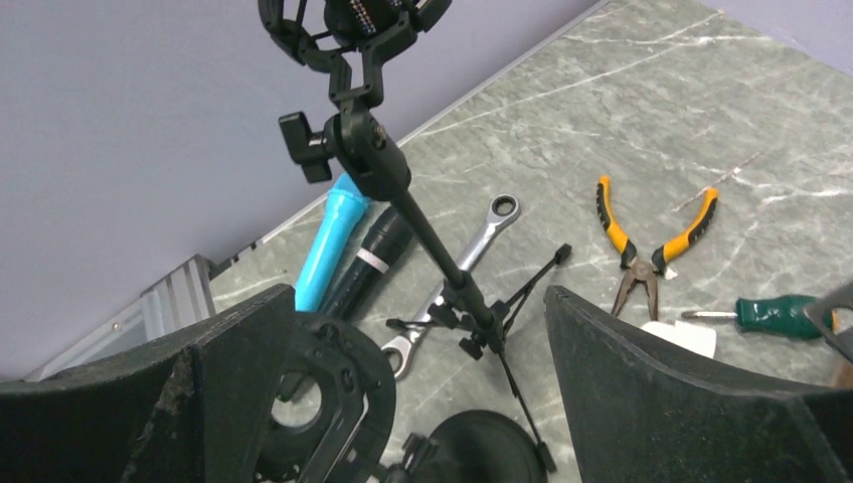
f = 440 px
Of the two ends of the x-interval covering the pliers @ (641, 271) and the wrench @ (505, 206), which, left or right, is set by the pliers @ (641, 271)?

right

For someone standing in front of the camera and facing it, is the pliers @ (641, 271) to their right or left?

left

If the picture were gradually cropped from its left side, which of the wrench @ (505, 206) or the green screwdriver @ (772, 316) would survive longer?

the green screwdriver

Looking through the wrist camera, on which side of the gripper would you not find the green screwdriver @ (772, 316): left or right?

left

